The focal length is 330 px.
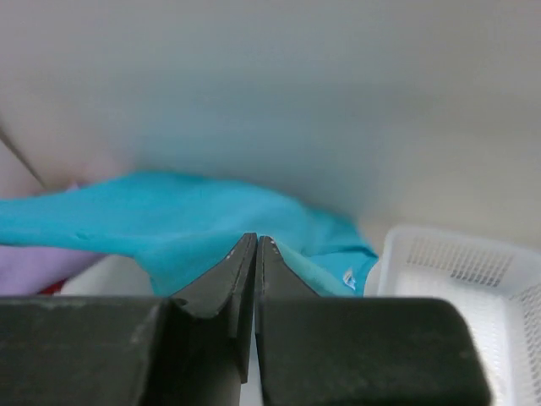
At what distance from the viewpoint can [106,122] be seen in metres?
0.63

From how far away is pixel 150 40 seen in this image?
0.47 metres

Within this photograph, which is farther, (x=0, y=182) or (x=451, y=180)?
(x=0, y=182)

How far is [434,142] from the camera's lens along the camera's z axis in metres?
0.47

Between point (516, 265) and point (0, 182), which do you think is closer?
point (516, 265)

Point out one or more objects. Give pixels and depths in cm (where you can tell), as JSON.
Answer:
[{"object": "teal cloth", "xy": [169, 220]}, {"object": "basket", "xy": [473, 271], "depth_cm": 59.1}]

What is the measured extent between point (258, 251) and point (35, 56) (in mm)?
650

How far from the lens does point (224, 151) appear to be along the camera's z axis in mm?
602

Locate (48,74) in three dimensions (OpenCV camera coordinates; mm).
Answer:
(-394, -237, 580)

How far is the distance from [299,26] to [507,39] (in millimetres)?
228

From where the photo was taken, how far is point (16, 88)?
630 millimetres

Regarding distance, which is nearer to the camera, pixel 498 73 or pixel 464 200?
pixel 498 73

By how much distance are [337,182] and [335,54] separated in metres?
0.22

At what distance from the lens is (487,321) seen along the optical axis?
1.830ft

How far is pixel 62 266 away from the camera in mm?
715

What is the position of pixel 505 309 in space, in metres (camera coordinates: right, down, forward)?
(0.407, 0.175, 0.566)

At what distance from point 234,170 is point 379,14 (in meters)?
0.36

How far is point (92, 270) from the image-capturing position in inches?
28.70
